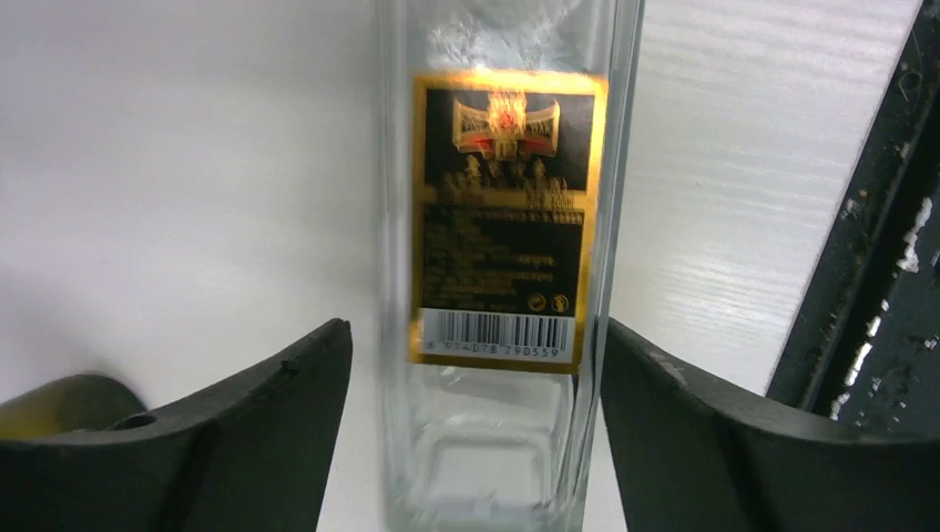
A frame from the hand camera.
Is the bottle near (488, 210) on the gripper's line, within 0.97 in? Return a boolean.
False
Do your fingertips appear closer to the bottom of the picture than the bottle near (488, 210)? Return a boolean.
True
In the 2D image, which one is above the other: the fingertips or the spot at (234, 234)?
The spot at (234, 234)
